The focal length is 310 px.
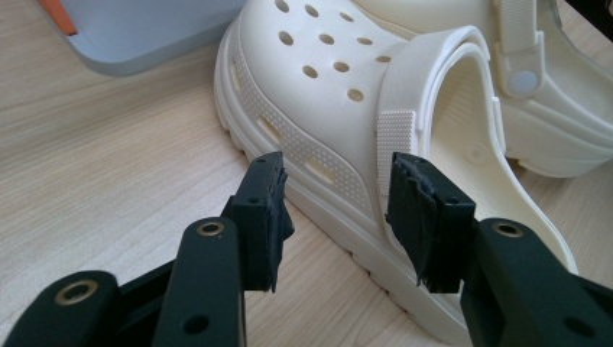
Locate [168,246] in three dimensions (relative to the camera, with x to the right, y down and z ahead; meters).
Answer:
(-0.073, 0.038, 0.165)

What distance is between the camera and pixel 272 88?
16.1 cm

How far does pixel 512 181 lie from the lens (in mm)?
180

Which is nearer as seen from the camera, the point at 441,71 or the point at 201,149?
the point at 441,71

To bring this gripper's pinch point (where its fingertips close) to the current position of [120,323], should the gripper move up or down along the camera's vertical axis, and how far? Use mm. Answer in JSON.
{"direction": "down", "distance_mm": 27}

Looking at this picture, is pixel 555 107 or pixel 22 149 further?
pixel 555 107

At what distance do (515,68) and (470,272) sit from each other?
0.178 metres

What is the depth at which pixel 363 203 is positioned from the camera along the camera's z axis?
0.156m

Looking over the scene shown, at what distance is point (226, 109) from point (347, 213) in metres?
0.095

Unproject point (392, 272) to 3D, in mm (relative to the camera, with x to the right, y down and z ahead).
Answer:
(46, 53, 167)

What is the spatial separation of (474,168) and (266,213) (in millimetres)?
160

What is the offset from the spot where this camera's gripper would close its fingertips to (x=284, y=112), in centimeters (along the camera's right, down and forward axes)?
(-2.1, -3.3, 4.9)

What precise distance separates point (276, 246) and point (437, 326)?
134mm

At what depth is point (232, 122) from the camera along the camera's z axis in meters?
0.187

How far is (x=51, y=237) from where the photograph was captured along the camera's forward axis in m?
0.151

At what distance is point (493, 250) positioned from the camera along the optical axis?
2.56 inches

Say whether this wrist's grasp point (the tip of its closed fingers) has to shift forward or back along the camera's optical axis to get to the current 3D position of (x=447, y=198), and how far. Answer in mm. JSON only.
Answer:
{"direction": "back", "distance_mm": 34}

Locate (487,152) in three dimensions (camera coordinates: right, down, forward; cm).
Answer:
(10.5, -1.2, 18.0)

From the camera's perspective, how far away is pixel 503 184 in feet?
0.602

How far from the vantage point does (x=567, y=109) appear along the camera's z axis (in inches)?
8.07

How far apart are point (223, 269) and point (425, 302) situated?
14.1 cm

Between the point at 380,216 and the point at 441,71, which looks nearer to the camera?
the point at 441,71

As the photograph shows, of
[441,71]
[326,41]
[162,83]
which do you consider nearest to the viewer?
[441,71]

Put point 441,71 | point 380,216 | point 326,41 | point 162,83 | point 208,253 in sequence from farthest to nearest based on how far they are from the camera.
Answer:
1. point 162,83
2. point 326,41
3. point 380,216
4. point 441,71
5. point 208,253

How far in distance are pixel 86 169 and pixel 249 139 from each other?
0.292ft

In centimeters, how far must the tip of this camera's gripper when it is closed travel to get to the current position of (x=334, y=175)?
4.8

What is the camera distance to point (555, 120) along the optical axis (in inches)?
8.24
